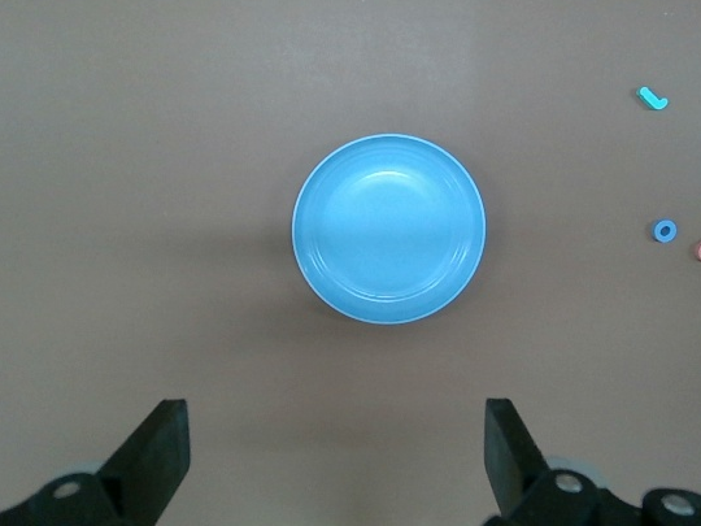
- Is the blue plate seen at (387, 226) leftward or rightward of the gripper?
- right
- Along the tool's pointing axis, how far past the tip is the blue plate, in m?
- 0.371 m
